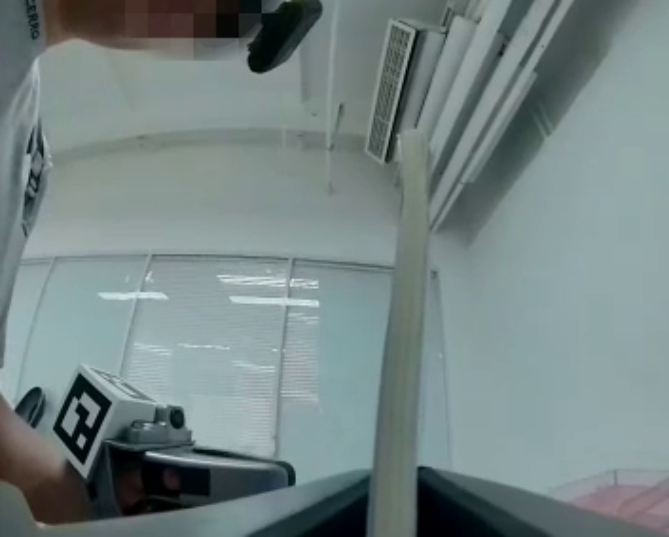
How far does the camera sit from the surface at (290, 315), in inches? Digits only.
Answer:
75.2
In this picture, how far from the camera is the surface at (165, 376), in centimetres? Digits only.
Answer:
174.6
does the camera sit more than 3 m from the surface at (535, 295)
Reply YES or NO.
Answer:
NO.
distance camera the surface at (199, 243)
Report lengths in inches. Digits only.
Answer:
87.1
